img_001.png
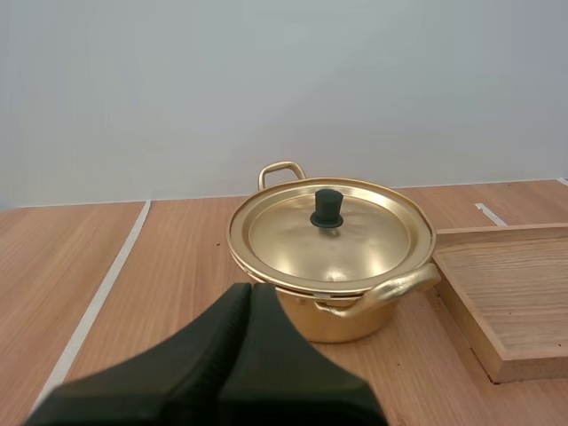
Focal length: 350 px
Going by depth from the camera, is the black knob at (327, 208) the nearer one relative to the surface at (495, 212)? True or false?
True
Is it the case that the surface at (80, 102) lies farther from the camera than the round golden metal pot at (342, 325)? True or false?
True
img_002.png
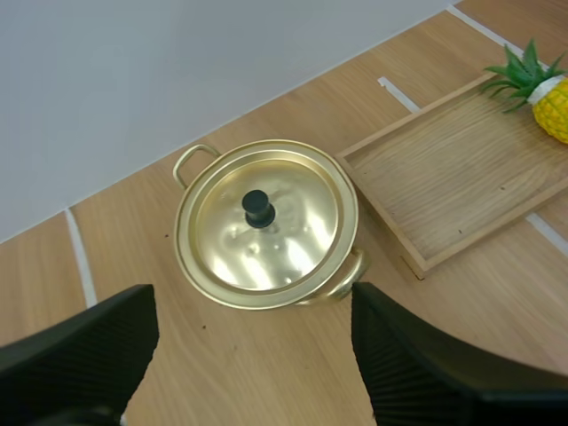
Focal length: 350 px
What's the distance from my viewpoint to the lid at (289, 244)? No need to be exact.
Approx. 0.30 m
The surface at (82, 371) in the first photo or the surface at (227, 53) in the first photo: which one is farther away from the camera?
The surface at (227, 53) in the first photo
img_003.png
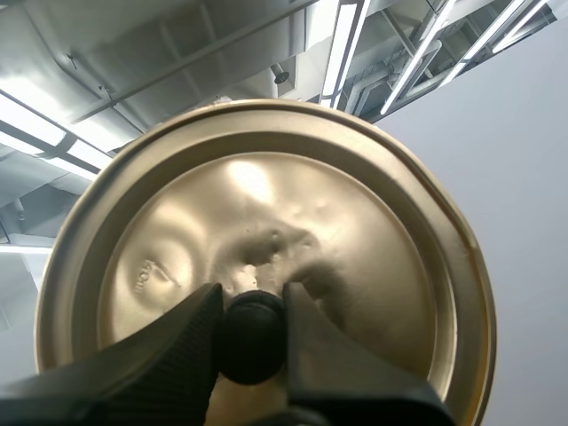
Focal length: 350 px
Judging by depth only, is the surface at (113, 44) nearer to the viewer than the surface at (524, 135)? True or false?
False
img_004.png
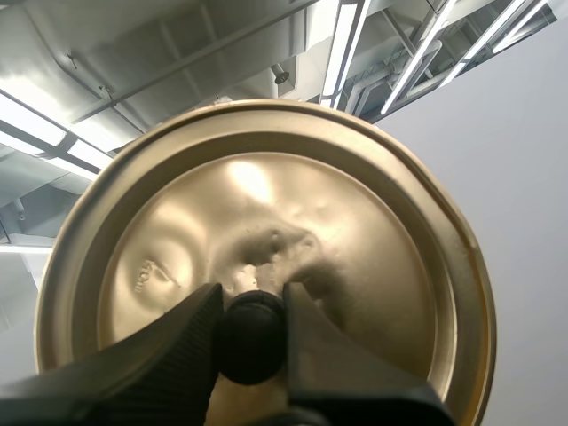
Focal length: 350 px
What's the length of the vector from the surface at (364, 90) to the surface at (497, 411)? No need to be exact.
Approx. 1.89 m
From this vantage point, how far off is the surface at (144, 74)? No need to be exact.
Approx. 1.22 m
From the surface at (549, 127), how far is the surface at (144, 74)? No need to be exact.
Approx. 1.22 m
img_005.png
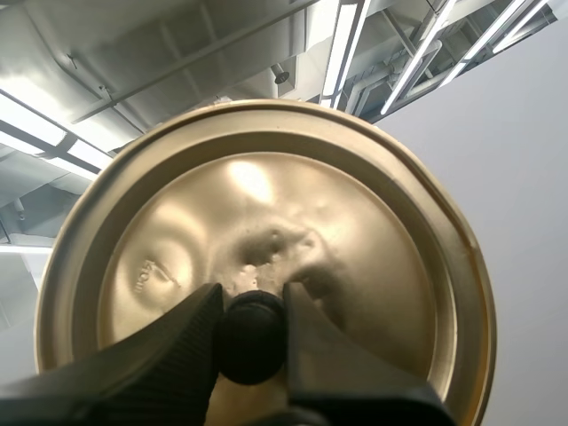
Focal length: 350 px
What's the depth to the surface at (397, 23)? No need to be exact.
Approx. 1.82 m
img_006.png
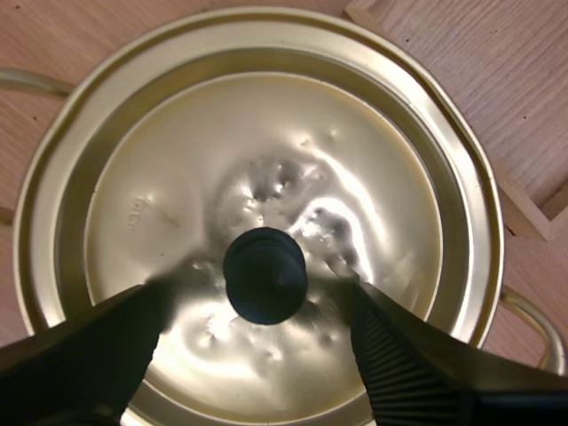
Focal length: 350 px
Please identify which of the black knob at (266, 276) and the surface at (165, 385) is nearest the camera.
The black knob at (266, 276)
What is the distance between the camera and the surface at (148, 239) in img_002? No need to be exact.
Approx. 0.41 m
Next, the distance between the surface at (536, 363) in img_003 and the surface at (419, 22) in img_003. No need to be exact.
Approx. 1.95 m
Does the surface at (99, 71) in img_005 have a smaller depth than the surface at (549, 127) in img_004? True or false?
False
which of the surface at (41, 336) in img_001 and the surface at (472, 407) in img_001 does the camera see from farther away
The surface at (41, 336) in img_001
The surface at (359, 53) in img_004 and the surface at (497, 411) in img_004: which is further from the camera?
The surface at (359, 53) in img_004
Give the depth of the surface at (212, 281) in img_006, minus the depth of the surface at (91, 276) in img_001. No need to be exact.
-0.23 m
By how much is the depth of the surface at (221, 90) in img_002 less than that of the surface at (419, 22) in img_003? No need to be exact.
1.43 m
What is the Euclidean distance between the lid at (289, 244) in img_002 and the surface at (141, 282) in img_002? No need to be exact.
Approx. 0.19 m
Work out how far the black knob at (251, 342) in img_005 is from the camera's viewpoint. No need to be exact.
Approx. 0.12 m
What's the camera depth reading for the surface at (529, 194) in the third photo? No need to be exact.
Approx. 0.40 m
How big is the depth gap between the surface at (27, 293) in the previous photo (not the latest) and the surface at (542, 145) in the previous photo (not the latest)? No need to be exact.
Approx. 1.54 m
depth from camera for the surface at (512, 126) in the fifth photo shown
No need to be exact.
Approx. 0.41 m
